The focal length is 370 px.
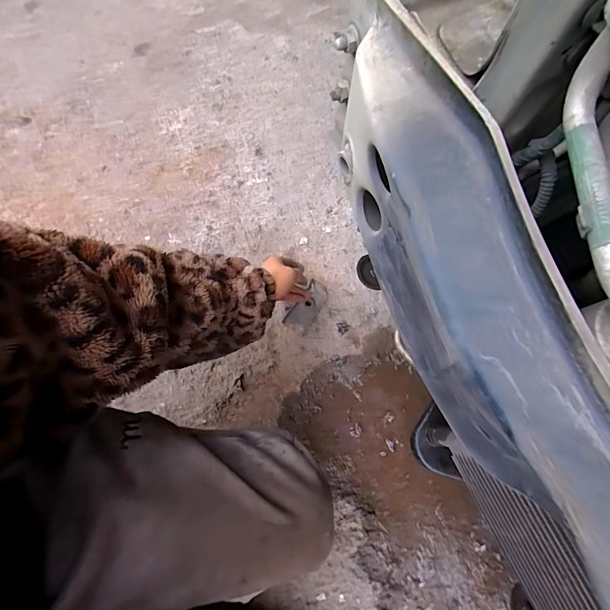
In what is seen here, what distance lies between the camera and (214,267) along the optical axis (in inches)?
18.78

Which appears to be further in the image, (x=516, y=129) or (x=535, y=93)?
(x=516, y=129)

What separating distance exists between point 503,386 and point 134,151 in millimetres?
930

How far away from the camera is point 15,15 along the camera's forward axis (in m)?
1.01

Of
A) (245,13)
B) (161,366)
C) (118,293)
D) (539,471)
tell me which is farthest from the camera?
(245,13)

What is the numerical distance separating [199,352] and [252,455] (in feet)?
0.44

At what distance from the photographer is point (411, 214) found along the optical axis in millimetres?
186

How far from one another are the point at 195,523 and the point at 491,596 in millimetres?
536

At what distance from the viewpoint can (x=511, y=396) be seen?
0.16 m

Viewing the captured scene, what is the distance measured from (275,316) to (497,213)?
0.56 meters

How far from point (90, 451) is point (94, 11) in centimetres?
121.5

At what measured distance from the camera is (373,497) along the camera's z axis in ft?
2.07

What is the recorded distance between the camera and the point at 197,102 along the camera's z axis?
0.90 meters

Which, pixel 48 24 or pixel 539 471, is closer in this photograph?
pixel 539 471

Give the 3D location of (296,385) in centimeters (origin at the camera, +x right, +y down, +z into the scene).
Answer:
(-1.6, 14.8, 68.6)

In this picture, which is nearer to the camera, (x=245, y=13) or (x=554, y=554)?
(x=554, y=554)

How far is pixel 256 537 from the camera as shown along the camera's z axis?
1.205 ft

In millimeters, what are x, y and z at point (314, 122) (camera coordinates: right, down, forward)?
(22, -420, 854)

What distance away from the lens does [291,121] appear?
2.834ft

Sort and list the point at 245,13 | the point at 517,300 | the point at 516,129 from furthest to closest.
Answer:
the point at 245,13 → the point at 516,129 → the point at 517,300

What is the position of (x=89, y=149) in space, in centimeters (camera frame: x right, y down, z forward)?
(-50.0, -36.2, 86.3)

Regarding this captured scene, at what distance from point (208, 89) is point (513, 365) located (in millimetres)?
985

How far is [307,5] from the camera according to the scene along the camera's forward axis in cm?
97.2
